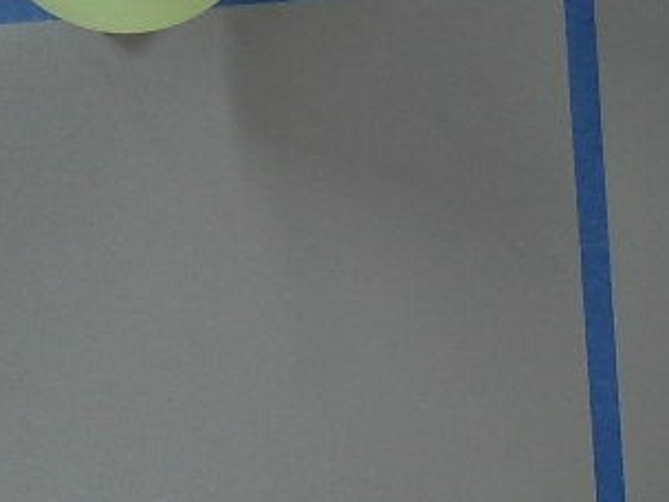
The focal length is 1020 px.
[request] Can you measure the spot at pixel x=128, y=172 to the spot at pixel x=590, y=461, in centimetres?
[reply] About 18.4 centimetres.
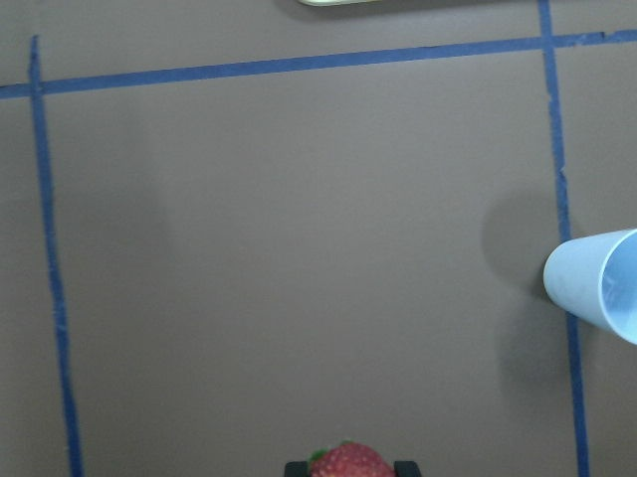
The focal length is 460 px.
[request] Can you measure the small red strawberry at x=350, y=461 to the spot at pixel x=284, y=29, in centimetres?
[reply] About 31.5 centimetres.
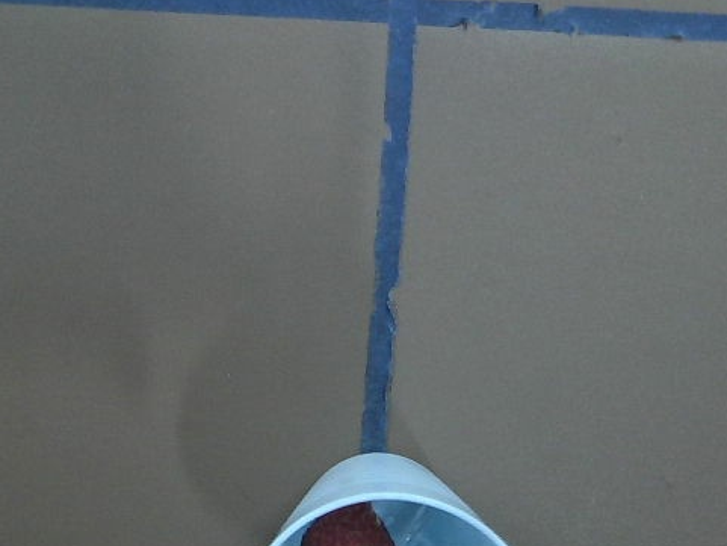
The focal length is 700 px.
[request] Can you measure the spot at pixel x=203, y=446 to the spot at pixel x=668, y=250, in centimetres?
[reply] About 18.3 centimetres.
